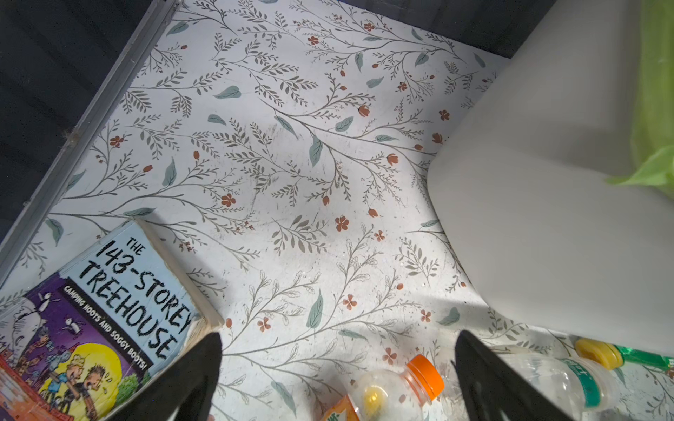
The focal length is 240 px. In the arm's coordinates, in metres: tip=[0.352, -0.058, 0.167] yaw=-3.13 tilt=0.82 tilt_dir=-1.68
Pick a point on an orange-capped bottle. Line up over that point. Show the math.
Orange-capped bottle: pixel (387, 395)
Going straight down, the gripper lands at: (315, 320)
Offset right in the image ≈ 0.071 m
Offset up in the image ≈ -0.064 m
Image right, in the arm's axes = (cos(yaw), sin(yaw)) = (cos(-3.13), sin(-3.13)) = (-1.000, -0.012)
Image up, in the arm's axes = (-sin(yaw), cos(yaw)) = (0.012, -1.000)
Move = offset right * image right + offset up * image up = 0.071 * (-1.000, -0.012) + (-0.064) * (0.012, -1.000) = (-0.072, 0.063) m
Target = tip + move = (0.352, -0.058) + (-0.072, 0.063) = (0.280, 0.005) m
Distance to move = sqrt((-0.072)^2 + 0.063^2) = 0.096 m
Lined up already (within 0.02 m)? 0.096 >= 0.02, so no
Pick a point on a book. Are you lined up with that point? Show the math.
Book: pixel (101, 326)
Going straight down, the gripper lands at: (315, 320)
Offset right in the image ≈ -0.173 m
Offset up in the image ≈ -0.001 m
Image right, in the arm's axes = (cos(yaw), sin(yaw)) = (cos(-3.13), sin(-3.13)) = (-1.000, -0.012)
Image up, in the arm's axes = (-sin(yaw), cos(yaw)) = (0.012, -1.000)
Move = offset right * image right + offset up * image up = -0.173 * (-1.000, -0.012) + (-0.001) * (0.012, -1.000) = (0.173, 0.003) m
Target = tip + move = (0.352, -0.058) + (0.173, 0.003) = (0.525, -0.055) m
Distance to move = sqrt(0.173^2 + 0.003^2) = 0.173 m
Lined up (within 0.02 m)? 0.173 >= 0.02, so no
